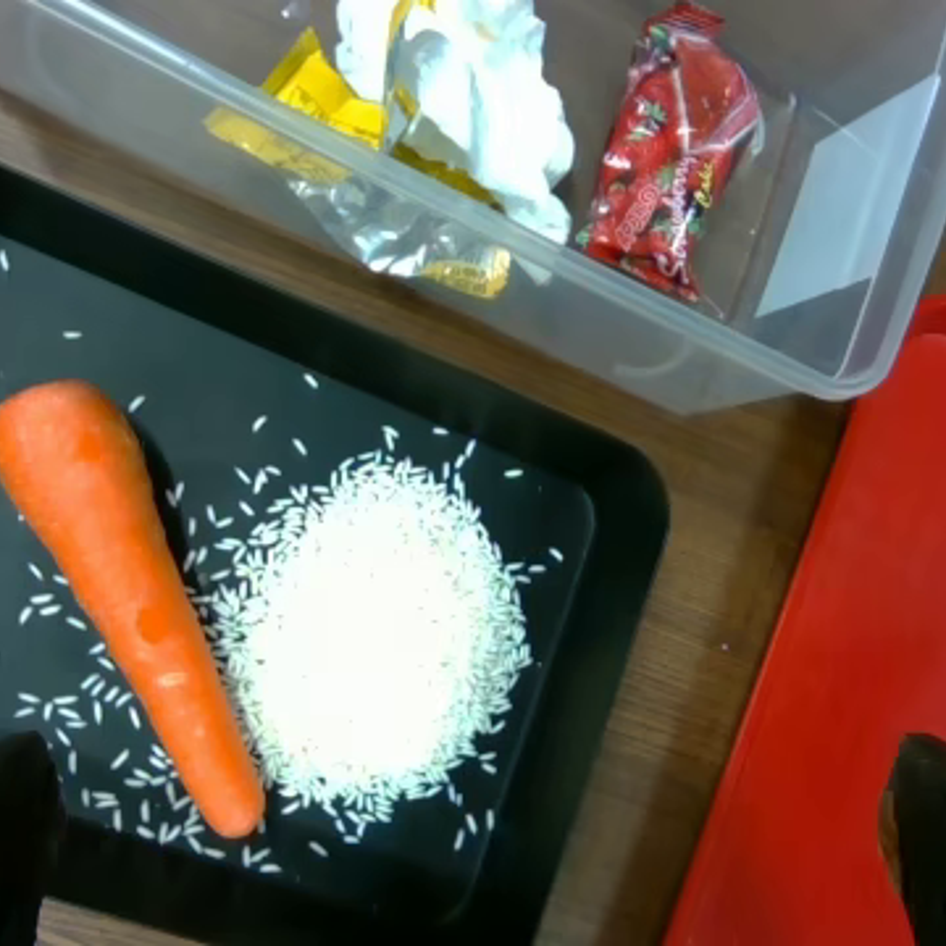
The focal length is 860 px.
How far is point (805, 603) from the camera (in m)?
0.343
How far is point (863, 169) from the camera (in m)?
0.298
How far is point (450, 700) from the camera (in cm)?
30.0
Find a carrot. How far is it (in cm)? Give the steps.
Location: (67, 455)
Edges: (27, 391), (254, 766)
Apparent span = sqrt((254 - 27)^2 + (766 - 391)^2) = 438 px
Real span: about 13.3 cm
Depth = focal length * real span / apparent span = 860 * 13.3 / 438 = 26.1 cm
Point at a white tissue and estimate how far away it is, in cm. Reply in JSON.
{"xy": [492, 130], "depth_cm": 28.8}
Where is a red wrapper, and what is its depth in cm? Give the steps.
Location: (684, 122)
Edges: (614, 126), (731, 166)
Apparent span = sqrt((731 - 614)^2 + (166 - 126)^2) = 124 px
Real span: about 4.9 cm
Depth = focal length * real span / apparent span = 860 * 4.9 / 124 = 34.0 cm
